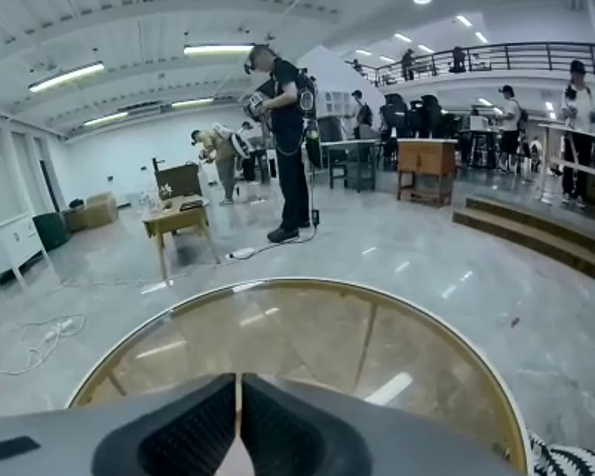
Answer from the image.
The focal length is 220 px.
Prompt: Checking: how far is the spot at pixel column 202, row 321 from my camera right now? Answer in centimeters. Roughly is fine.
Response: 40 cm

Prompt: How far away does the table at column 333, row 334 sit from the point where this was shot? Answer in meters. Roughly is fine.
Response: 0.42 m

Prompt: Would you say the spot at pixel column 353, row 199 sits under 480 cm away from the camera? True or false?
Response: True

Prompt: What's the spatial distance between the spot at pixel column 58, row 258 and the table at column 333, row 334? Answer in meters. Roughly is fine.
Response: 3.58 m

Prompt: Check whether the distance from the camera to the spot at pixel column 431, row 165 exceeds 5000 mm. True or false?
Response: False

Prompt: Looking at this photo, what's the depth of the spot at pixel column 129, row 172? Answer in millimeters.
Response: 4081 mm

